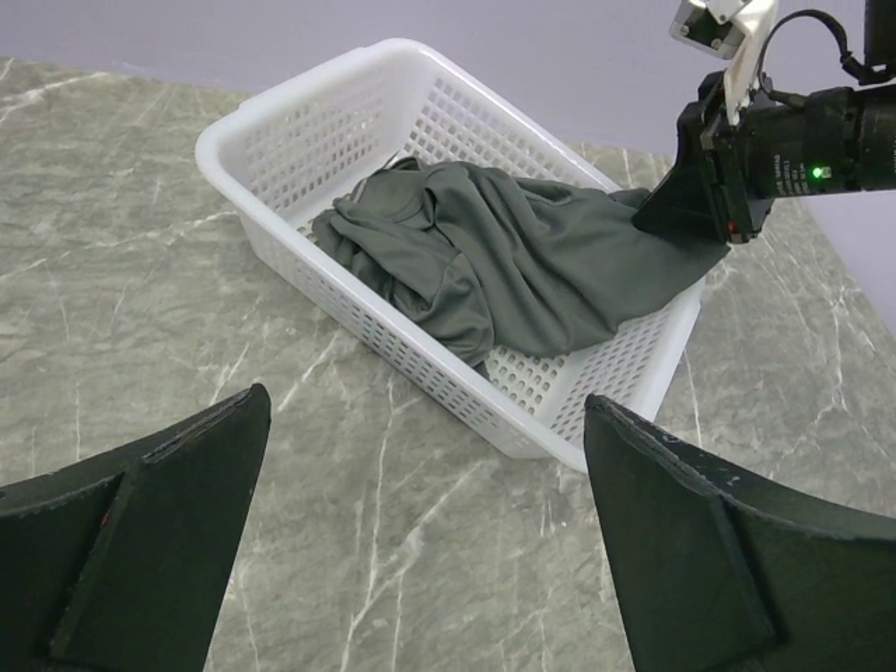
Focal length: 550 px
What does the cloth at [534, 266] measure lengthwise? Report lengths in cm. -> 29.2 cm
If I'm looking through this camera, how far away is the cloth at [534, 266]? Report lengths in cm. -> 45.5 cm
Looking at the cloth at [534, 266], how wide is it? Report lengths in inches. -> 5.9 in
